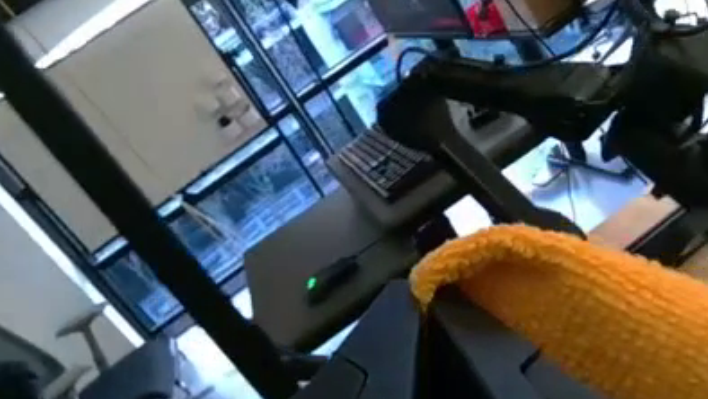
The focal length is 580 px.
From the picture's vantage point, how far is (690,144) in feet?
1.544

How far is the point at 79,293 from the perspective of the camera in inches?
131.83

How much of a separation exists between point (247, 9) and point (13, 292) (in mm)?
2055

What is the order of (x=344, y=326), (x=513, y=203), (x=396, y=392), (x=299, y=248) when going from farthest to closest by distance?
1. (x=299, y=248)
2. (x=344, y=326)
3. (x=513, y=203)
4. (x=396, y=392)

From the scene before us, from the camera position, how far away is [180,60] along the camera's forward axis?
3.222 metres

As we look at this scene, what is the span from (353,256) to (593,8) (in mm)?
1798

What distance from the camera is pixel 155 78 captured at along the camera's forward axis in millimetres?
3204

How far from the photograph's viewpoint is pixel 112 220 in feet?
1.924

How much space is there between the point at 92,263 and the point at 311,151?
4.840 feet

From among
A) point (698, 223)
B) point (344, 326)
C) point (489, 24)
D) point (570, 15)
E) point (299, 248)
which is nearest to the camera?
point (698, 223)

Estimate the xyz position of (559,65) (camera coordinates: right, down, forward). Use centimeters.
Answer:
(20.4, -13.2, 57.2)

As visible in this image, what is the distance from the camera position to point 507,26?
2718 mm

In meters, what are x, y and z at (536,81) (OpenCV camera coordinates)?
(0.180, -0.116, 0.571)

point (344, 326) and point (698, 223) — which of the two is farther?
point (344, 326)

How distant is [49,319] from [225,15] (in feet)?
6.525

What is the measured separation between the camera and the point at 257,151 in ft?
11.564

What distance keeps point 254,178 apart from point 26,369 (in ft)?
5.521

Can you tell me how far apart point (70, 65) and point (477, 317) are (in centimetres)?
341.9

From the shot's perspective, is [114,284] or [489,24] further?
[114,284]

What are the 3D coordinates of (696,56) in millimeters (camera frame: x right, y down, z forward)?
(264, -110, 441)

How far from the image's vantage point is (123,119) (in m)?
3.190

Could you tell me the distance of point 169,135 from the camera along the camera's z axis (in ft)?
10.702

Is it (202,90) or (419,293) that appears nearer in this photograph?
(419,293)
